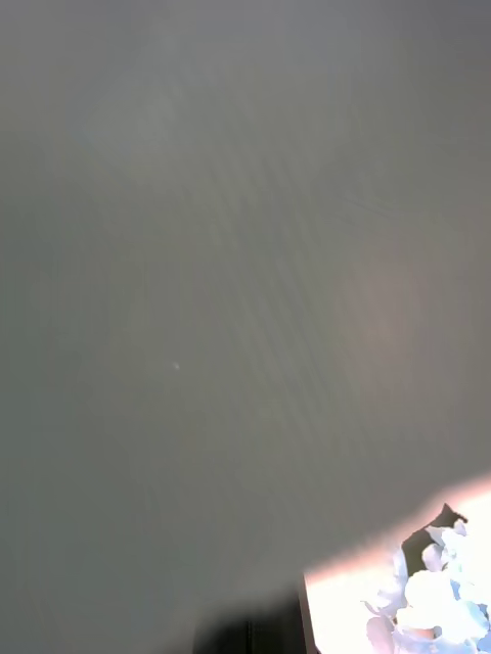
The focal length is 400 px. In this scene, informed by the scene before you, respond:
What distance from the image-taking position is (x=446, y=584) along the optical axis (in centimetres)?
28.7

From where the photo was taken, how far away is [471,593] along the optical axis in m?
0.278
